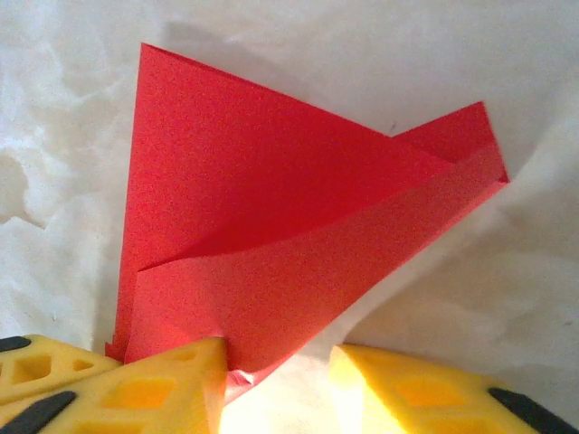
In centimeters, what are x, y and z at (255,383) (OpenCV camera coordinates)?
(-1.0, 4.6, 10.1)

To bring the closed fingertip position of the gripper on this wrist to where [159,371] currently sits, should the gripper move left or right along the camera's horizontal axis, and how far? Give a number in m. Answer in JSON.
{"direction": "left", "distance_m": 0.027}

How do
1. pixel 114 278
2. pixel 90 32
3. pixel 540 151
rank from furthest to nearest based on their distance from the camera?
pixel 114 278
pixel 90 32
pixel 540 151

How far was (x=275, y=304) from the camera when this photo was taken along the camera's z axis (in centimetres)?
8.7

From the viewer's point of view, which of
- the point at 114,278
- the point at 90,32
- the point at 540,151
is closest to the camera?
the point at 540,151

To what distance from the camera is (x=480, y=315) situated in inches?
2.83

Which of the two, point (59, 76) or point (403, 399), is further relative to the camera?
point (59, 76)

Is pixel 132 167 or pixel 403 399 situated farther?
pixel 132 167

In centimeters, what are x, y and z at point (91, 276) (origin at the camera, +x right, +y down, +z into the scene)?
(-6.9, 1.9, 12.3)

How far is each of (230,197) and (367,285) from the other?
38 mm

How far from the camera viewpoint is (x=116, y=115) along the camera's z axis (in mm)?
98

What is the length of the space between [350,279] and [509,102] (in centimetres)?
4.5

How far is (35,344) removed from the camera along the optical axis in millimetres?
121

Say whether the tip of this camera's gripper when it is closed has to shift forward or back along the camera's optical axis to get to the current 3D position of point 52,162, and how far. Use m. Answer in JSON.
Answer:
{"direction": "forward", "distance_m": 0.021}

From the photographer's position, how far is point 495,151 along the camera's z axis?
2.47 inches

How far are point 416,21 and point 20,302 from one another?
0.177 meters

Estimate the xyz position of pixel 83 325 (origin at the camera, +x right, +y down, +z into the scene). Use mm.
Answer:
(-79, 40, 135)

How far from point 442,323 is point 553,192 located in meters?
0.033

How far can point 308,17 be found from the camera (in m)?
0.070

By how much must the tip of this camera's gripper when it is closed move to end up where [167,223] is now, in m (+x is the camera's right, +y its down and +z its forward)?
(-0.034, -0.035, 0.004)

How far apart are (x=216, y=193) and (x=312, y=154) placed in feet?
0.088

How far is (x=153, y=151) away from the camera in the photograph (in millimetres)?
94

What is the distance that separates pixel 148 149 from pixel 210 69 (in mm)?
28

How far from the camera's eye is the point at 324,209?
7.5 cm

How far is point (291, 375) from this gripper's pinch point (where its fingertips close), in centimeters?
0.8

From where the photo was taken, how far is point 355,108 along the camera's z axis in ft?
0.232

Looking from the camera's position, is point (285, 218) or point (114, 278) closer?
point (285, 218)
